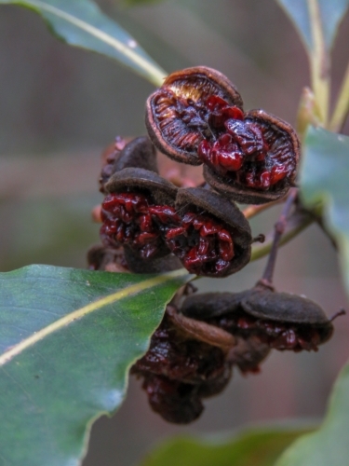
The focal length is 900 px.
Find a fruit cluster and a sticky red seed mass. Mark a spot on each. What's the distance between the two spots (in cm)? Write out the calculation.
Fruit cluster: pixel (202, 237), depth ~ 10.1 cm
Sticky red seed mass: pixel (167, 230), depth ~ 10.4 cm
Offset in the image plane ~ 0.4 cm
Depth offset = 10.4 - 10.1 = 0.3 cm
Straight-line distance = sqrt(offset in the image plane**2 + depth offset**2) = sqrt(0.4**2 + 0.3**2) = 0.5 cm
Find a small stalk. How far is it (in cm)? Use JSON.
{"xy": [277, 239], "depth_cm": 11.5}
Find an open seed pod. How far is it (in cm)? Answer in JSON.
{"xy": [265, 317], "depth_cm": 10.6}
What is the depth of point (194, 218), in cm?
10.1
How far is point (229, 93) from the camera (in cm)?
10.2
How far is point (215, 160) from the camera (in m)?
0.099
